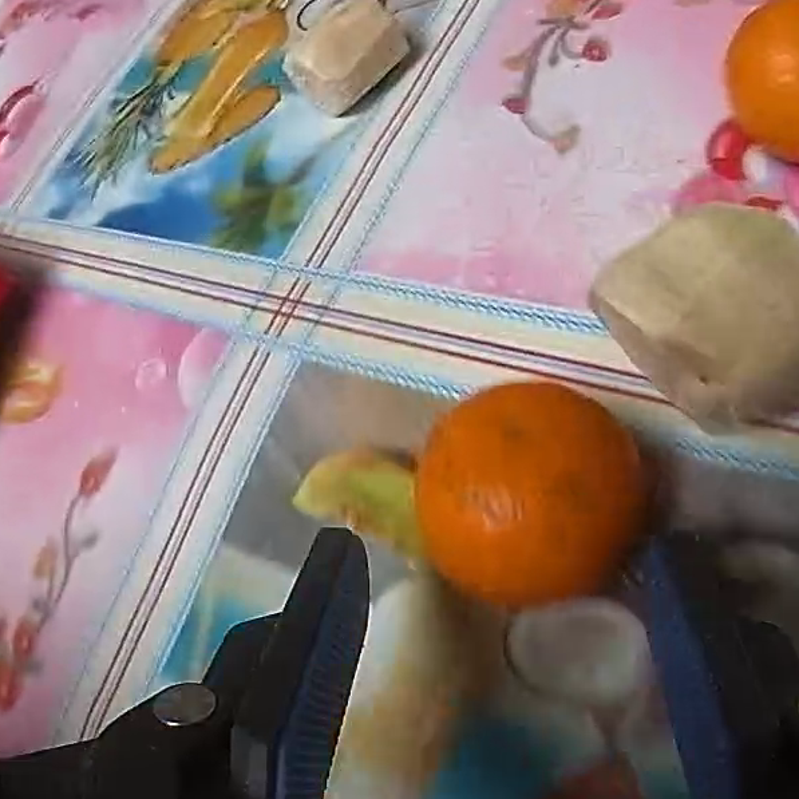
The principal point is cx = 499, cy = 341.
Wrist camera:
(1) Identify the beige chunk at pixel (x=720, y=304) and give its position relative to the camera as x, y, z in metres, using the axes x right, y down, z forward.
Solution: 0.033, -0.005, 0.118
